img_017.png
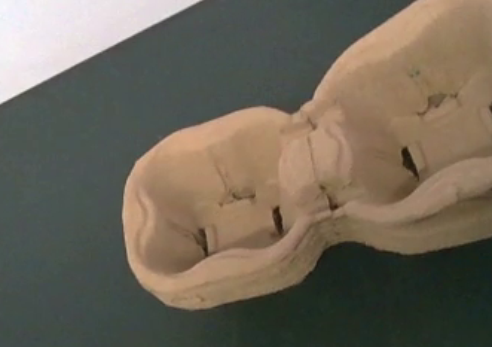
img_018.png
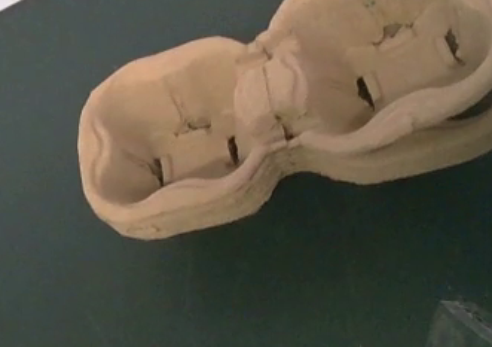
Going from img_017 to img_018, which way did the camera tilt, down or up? down
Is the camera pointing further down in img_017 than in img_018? no
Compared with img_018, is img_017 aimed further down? no
